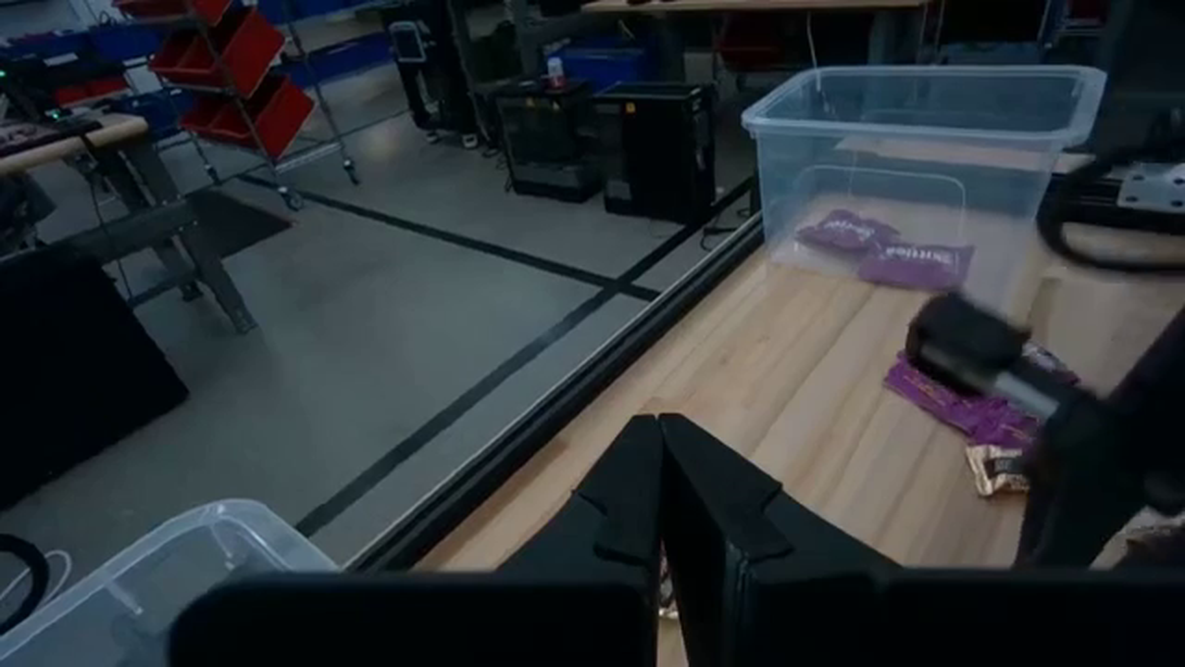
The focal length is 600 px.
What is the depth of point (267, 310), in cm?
254.0
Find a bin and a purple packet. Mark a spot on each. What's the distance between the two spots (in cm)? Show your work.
Bin: pixel (915, 149), depth ~ 45.6 cm
Purple packet: pixel (902, 265), depth ~ 52.6 cm
Offset in the image plane ~ 8.5 cm
Depth offset = 52.6 - 45.6 = 7.0 cm
Total distance = sqrt(offset in the image plane**2 + depth offset**2) = sqrt(8.5**2 + 7.0**2) = 11.0 cm
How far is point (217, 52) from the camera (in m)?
3.000
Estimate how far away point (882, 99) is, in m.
0.598
